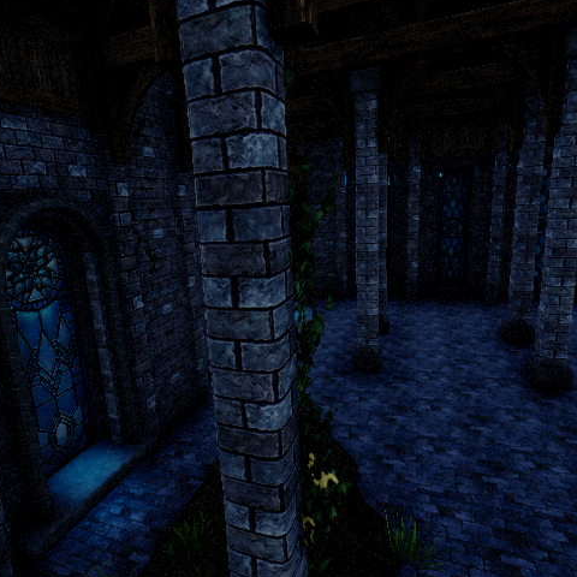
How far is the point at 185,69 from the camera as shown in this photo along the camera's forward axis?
2.08 metres

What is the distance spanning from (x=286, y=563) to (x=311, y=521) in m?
0.32

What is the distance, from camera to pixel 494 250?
52.9 ft

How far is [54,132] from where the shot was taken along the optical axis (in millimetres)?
4980

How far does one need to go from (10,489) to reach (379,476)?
5.36 meters

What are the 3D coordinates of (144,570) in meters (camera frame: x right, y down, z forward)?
(-1.85, 3.60, 4.73)

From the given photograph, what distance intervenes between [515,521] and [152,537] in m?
5.05

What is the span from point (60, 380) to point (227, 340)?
4.63m

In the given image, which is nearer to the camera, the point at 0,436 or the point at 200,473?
the point at 0,436

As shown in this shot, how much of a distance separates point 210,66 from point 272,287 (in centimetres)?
124

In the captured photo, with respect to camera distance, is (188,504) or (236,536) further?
(188,504)

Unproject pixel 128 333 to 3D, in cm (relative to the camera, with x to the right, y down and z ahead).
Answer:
(-281, 78, 643)

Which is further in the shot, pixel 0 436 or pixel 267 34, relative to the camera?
pixel 0 436

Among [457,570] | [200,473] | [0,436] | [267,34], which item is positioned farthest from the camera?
[200,473]

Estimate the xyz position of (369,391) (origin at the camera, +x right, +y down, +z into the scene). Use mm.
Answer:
(1874, 2445, 9363)

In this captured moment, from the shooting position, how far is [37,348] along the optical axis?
17.1 ft

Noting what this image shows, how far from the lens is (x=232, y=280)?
7.40 feet

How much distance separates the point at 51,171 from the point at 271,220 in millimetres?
4337

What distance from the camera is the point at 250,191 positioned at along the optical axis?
2117 millimetres

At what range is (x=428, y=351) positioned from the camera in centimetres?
1166

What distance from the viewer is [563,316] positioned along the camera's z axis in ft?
29.3

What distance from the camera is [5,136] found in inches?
170

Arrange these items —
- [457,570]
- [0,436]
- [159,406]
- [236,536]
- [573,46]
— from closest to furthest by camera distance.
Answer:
[236,536] → [0,436] → [457,570] → [159,406] → [573,46]
